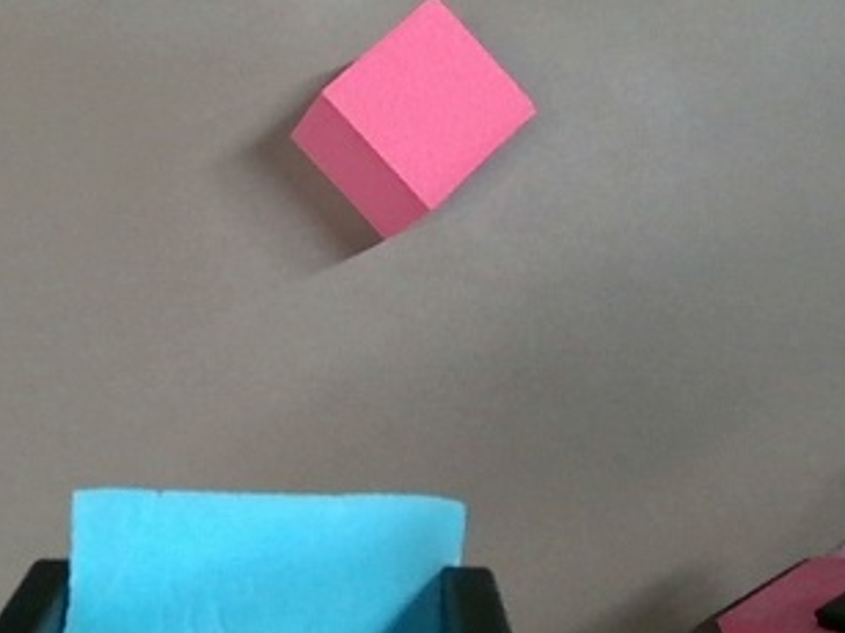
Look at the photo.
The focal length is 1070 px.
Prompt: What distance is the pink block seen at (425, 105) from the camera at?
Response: 0.394 metres

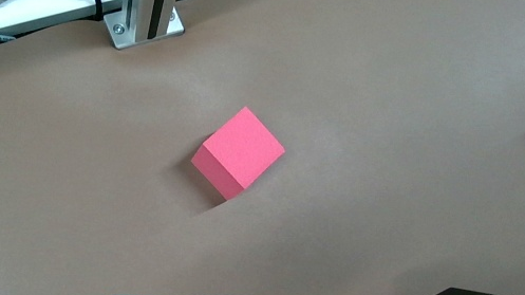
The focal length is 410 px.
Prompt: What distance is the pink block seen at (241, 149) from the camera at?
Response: 0.393 metres

